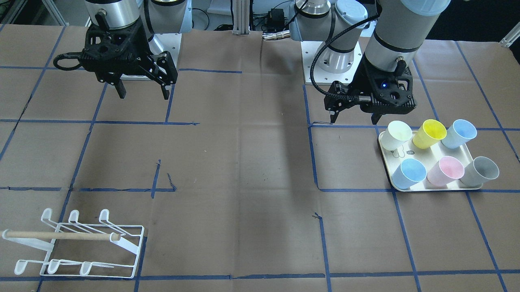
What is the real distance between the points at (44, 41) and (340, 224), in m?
1.30
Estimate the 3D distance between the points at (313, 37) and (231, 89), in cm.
33.9
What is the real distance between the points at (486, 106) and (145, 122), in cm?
125.5
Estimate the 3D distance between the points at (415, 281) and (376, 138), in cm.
44.1
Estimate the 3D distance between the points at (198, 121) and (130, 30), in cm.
52.8
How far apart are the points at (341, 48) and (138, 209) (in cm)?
85.6
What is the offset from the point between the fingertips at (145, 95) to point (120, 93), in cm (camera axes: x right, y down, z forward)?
-4.4, 0.1, -1.8
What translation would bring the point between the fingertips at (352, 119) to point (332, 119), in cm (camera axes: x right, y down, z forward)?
-4.9, 0.1, -1.1
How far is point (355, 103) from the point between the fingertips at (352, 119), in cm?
7.7
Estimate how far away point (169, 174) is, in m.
0.87
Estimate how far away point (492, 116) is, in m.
1.05
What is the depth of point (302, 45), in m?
1.16
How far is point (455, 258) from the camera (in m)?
0.78
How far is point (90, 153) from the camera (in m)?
0.89
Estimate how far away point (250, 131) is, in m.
0.96
